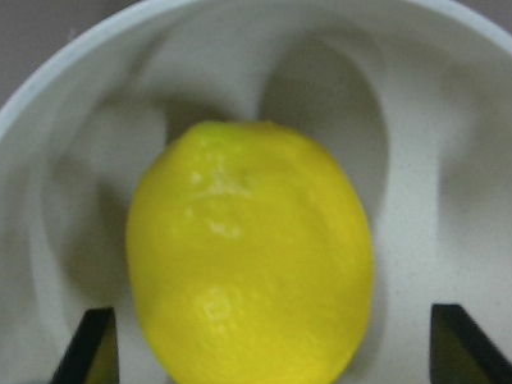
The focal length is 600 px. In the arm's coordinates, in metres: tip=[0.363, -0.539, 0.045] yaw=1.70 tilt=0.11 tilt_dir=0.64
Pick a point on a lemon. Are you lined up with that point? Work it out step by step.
Lemon: at (251, 243)
Going straight down, the gripper lands at: (270, 326)
Gap right in the image ≈ -0.006 m
Gap up in the image ≈ 0.031 m
Image right, in the arm's axes = (cos(yaw), sin(yaw)) = (cos(1.70), sin(1.70)) = (-0.129, 0.992)
Image up, in the arm's axes = (-sin(yaw), cos(yaw)) = (-0.992, -0.129)
Move = gap right * image right + gap up * image up = -0.006 * (-0.129, 0.992) + 0.031 * (-0.992, -0.129) = (-0.030, -0.010) m
Target = tip + move = (0.363, -0.539) + (-0.030, -0.010) = (0.333, -0.549) m
Distance to move = sqrt((-0.030)^2 + (-0.010)^2) = 0.032 m
Lined up (within 0.02 m)? 0.032 >= 0.02, so no
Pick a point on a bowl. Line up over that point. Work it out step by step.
Bowl: at (467, 151)
Going straight down, the gripper lands at: (270, 326)
Gap right in the image ≈ 0.058 m
Gap up in the image ≈ 0.043 m
Image right, in the arm's axes = (cos(yaw), sin(yaw)) = (cos(1.70), sin(1.70)) = (-0.129, 0.992)
Image up, in the arm's axes = (-sin(yaw), cos(yaw)) = (-0.992, -0.129)
Move = gap right * image right + gap up * image up = 0.058 * (-0.129, 0.992) + 0.043 * (-0.992, -0.129) = (-0.050, 0.052) m
Target = tip + move = (0.363, -0.539) + (-0.050, 0.052) = (0.313, -0.487) m
Distance to move = sqrt((-0.050)^2 + 0.052^2) = 0.072 m
Lined up before moving (within 0.02 m)? 0.072 >= 0.02, so no
